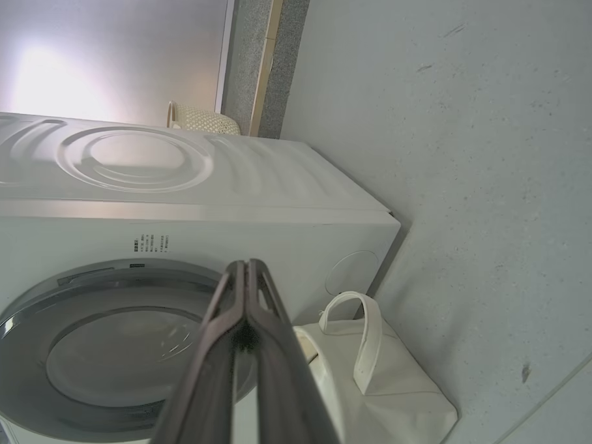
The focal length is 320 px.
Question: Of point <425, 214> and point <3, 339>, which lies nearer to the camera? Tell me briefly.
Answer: In the comparison between point <425, 214> and point <3, 339>, the closer to the camera is point <3, 339>.

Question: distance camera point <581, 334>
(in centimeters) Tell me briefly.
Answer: Point <581, 334> appears at a camera distance of 40.3 centimeters.

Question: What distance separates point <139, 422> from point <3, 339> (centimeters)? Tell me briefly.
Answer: Point <3, 339> lies at a distance from point <139, 422> of about 37.4 centimeters.

